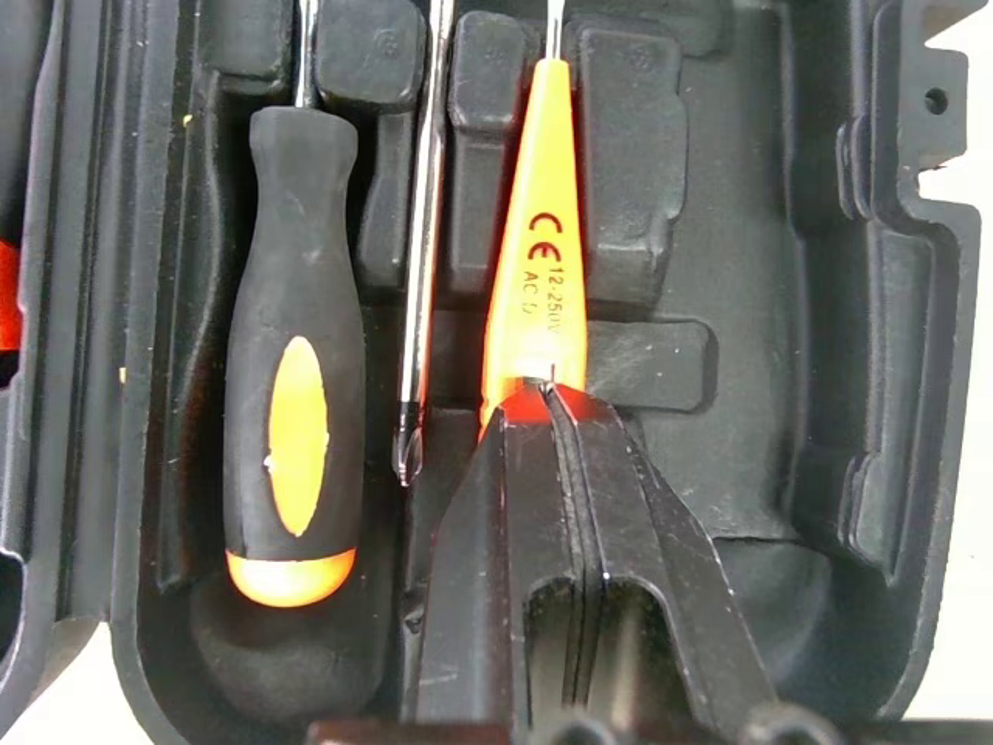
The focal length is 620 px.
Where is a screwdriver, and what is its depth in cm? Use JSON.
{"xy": [295, 396], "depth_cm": 9.5}
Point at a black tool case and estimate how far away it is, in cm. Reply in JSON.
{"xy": [781, 294], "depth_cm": 12.5}
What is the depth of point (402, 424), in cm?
10.9
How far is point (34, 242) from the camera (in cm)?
9.1
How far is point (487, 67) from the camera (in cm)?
10.6
